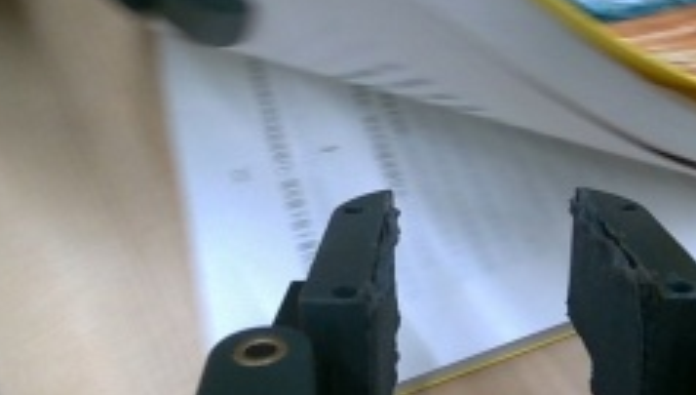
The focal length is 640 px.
Operator: Nearer to camera: the exposed white pages at (428,209), or the spot at (1,109)? Return JSON.
Robot: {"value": "exposed white pages at (428,209)"}
Operator: what depth is the spot at (498,124) at
[cm] Return JSON.
Robot: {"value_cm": 18.1}
Operator: how much farther is the spot at (261,130) compared to the spot at (238,349)
[cm] Return JSON.
Robot: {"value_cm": 11.9}
Operator: Is the spot at (343,194) more in the foreground than the spot at (147,65)? Return JSON.
Robot: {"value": true}
Operator: Depth to the spot at (510,305), please. [cm] Return JSON.
Robot: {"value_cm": 15.4}
Operator: The spot at (147,65) to the exposed white pages at (428,209), how far (cm)? Return JSON.
Robot: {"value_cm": 10.1}
